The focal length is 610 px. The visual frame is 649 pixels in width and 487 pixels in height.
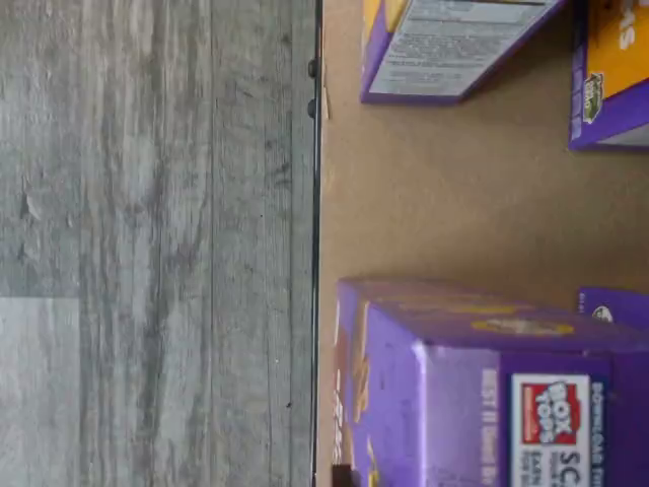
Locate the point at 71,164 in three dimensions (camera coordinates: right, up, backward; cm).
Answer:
(-15.2, 5.2, -35.8)

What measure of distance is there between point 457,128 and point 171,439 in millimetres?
241

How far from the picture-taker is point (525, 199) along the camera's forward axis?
303 millimetres

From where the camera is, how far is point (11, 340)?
1.177 ft

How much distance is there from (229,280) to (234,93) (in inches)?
4.36

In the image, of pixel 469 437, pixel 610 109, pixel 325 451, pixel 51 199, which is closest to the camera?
pixel 469 437

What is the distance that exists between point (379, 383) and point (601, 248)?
20.4cm

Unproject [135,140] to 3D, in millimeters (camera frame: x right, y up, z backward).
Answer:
(-116, 67, -360)

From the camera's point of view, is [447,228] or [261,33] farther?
[261,33]

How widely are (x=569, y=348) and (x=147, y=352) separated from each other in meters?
0.30

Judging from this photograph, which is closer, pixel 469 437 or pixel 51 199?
pixel 469 437

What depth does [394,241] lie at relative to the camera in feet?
0.99

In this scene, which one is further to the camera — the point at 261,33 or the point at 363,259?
the point at 261,33

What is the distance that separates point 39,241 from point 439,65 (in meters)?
0.25

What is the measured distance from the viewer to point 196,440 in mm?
366

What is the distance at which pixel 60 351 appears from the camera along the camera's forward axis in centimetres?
36.0

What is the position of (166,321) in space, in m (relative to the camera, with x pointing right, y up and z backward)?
(-0.099, -0.039, -0.364)

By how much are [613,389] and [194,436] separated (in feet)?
1.01

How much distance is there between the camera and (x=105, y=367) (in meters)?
0.36

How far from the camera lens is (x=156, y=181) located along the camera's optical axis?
362 mm

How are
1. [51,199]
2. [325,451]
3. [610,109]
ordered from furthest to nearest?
[51,199] > [325,451] > [610,109]

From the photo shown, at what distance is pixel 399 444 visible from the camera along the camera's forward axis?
12.0 cm

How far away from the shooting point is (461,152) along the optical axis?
30.1 cm
